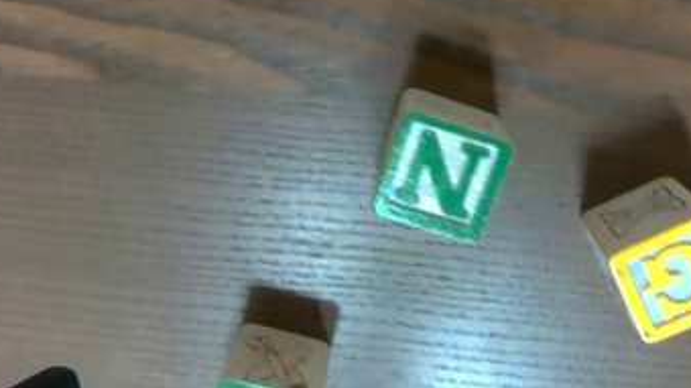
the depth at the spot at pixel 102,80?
19.6 centimeters from the camera.
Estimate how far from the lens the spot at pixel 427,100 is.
Approximately 17.5 centimeters.
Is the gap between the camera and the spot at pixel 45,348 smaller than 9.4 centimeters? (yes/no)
no
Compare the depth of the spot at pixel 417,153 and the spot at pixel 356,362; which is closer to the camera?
The spot at pixel 417,153 is closer.
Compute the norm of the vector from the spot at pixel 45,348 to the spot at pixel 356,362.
It comes to 10.4 centimeters.
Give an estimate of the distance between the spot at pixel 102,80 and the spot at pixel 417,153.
Just about 9.7 centimeters.
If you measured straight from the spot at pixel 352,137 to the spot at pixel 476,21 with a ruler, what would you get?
My estimate is 4.9 centimeters.
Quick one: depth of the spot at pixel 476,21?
18.1 centimeters from the camera.
